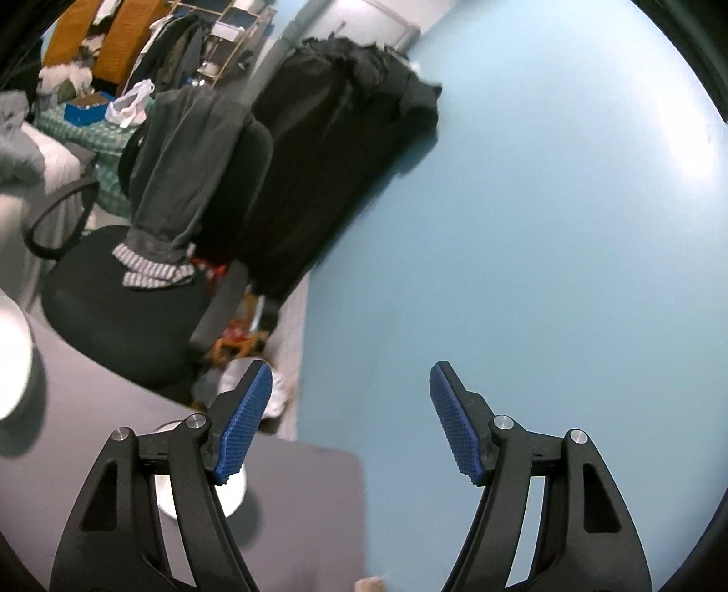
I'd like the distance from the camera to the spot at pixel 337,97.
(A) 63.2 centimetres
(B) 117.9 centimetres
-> A
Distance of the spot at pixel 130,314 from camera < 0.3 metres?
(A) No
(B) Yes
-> A
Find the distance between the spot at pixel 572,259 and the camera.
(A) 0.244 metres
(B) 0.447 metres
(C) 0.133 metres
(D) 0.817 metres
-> A
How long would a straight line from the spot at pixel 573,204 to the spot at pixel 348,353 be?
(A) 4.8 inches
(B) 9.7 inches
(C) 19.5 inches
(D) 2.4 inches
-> C
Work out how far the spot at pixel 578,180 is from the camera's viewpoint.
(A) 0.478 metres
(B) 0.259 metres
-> B
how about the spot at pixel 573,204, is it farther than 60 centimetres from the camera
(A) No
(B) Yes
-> A
